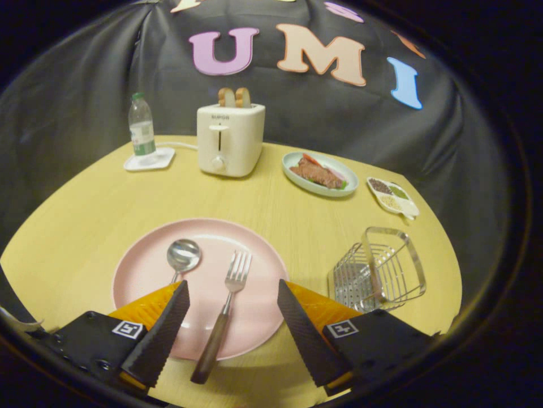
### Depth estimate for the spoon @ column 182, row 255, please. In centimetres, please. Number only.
21.2

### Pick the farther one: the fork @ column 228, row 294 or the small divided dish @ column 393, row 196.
small divided dish

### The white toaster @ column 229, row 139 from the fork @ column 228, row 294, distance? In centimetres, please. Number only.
31.7

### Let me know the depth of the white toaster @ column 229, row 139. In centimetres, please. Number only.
34.7

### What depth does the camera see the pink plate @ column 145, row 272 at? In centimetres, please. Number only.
18.0

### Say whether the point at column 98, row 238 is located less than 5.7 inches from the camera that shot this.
No.

